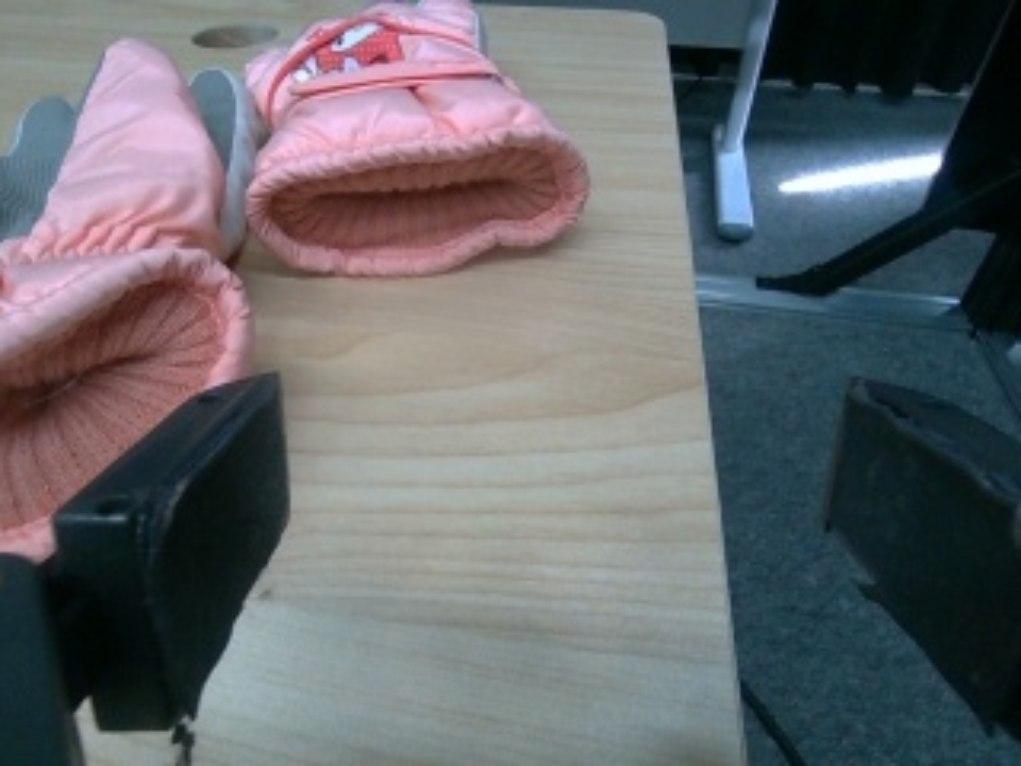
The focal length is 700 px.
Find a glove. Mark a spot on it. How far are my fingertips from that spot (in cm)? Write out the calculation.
Where the fingertips would meet: pixel (541, 422), depth ≈ 11.2 cm
Glove: pixel (419, 170), depth ≈ 19.8 cm
Forward = object depth − fingertip depth = 19.8 − 11.2 = 8.6 cm
Right of the fingertips ≈ -2.8 cm
Down from the fingertips ≈ -6.7 cm
Straight-line distance = √(forward² + right² + down²) = √(8.6² + (-2.8)² + (-6.7)²) = 11.3 cm
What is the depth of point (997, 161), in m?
1.022
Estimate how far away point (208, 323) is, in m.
0.149
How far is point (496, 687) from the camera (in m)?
0.125
